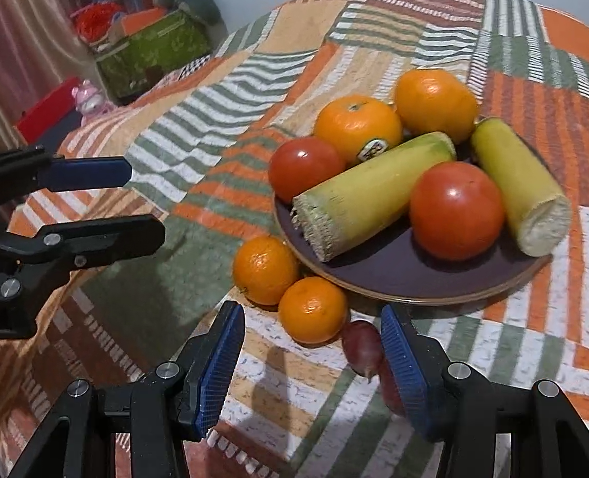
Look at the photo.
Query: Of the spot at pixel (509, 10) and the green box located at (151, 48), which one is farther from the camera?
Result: the green box located at (151, 48)
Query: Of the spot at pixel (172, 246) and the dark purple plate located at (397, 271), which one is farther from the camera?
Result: the spot at pixel (172, 246)
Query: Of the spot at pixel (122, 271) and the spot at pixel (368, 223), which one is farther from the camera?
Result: the spot at pixel (122, 271)
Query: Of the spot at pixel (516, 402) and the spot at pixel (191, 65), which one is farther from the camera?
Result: the spot at pixel (191, 65)
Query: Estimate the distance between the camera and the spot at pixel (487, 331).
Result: 13 centimetres
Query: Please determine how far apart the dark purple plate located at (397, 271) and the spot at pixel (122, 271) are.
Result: 20 centimetres
